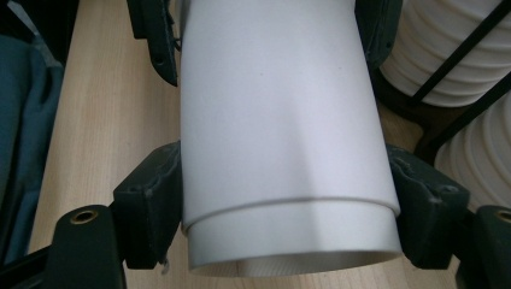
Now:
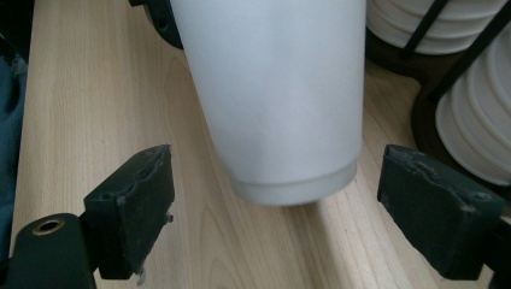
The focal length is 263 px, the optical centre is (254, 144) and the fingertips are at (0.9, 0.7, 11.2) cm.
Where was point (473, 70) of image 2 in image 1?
[470, 128]
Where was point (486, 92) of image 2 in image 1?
[480, 149]
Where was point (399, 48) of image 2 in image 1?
[408, 96]
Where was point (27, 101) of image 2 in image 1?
[61, 97]
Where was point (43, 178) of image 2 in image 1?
[70, 171]
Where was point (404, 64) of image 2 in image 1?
[411, 111]
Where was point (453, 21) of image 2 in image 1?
[458, 81]
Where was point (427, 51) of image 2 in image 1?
[433, 102]
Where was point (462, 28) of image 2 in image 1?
[465, 88]
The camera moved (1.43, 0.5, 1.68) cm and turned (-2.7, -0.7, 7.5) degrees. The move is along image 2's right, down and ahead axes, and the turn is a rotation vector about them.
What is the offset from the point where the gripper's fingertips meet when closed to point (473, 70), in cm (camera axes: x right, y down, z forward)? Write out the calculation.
Match in image 1: (470, 128)
Lens distortion: small
Without the rotation = (470, 128) rotated by (2.7, 0.7, -7.5) degrees = (472, 87)
Shift in y = 87 − 70 = 17 px
Pixels from centre = 87 − 144 = -57 px
Depth = (focal length × move down − pixels from centre × move ahead) ÷ shift = (263 × 0.5 − (-57) × 1.68) ÷ 17 = (131.5 − (-95.76)) ÷ 17 = 227.26 ÷ 17 = 13.4 cm
Right of the camera = (x − centre x) × depth ÷ focal length = (473 − 254) × 13.4 ÷ 263 = 11.2 cm
Down from the camera = (y − centre y) × depth ÷ focal length = (70 − 144) × 13.4 ÷ 263 = -3.8 cm
From the fingertips = (right, down, depth) − fingertips = (11.2, -3.8, 13.4) − (0.9, 0.7, 11.2) = (10.3, -4.5, 2.2) cm
Between the fingers? no
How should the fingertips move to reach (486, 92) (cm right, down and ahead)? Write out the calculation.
Match in image 1: (480, 149)
Lens distortion: small, but there's too little parallax to triangulate reliably
Depth ≈ 12.2 cm
Right of the camera = (x − centre x) × depth ÷ focal length = (486 − 254) × 12.2 ÷ 263 = 10.8 cm
Down from the camera = (y − centre y) × depth ÷ focal length = (92 − 144) × 12.2 ÷ 263 = -2.4 cm
From the fingertips = (right, down, depth) − fingertips = (10.8, -2.4, 12.2) − (0.9, 0.7, 11.2) = (9.9, -3.1, 1.0) cm
Between the fingers? no
